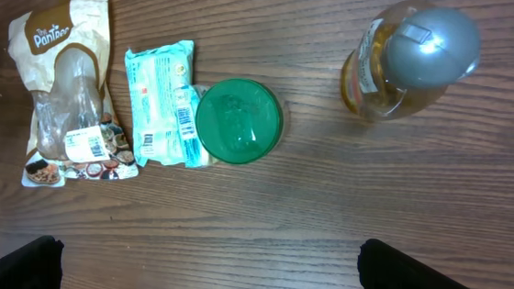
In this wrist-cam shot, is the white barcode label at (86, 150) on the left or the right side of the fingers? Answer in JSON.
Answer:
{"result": "left"}
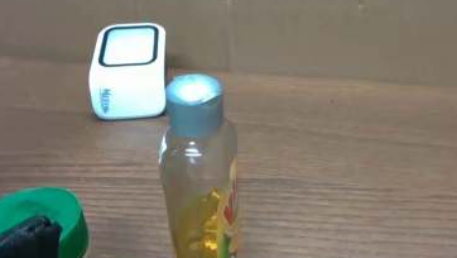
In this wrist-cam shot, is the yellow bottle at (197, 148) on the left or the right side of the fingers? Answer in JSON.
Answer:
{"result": "left"}
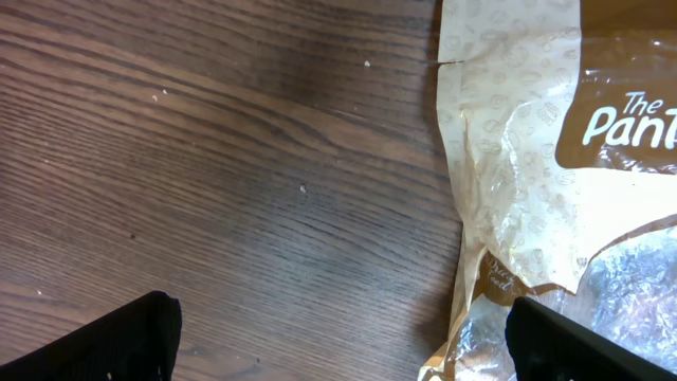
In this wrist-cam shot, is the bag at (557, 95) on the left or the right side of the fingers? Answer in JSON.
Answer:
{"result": "right"}
